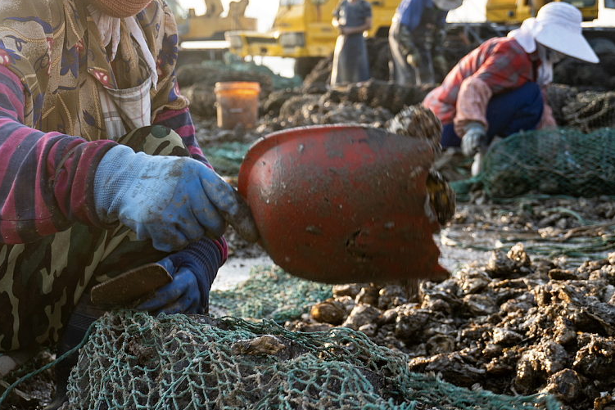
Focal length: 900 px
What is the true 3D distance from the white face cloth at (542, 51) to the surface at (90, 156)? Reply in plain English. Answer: Just about 3.03 m.
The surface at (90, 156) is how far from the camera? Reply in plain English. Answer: Looks like 2.09 m.
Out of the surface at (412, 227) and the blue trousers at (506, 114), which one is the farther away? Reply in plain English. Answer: I think the blue trousers at (506, 114).
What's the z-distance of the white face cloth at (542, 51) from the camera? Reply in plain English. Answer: Somewhere near 4.47 m.
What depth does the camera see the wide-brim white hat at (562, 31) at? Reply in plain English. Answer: The wide-brim white hat at (562, 31) sits about 4.38 m away.
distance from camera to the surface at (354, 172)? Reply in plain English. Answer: 2.09 m, roughly.
